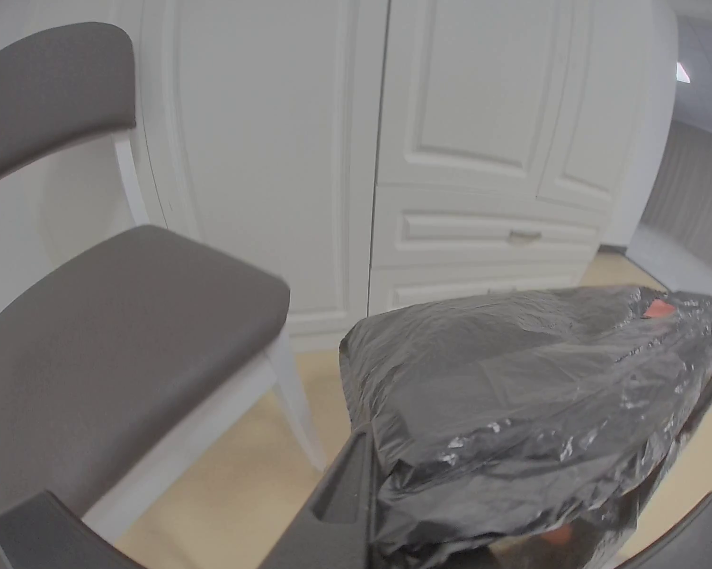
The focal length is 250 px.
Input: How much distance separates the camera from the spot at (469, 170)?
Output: 43.1 cm.
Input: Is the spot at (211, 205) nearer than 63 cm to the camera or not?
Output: Yes.
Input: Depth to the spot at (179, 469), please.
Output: 12.8 cm.
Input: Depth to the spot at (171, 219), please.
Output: 39.8 cm.
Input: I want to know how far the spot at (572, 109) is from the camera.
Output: 35.7 cm.
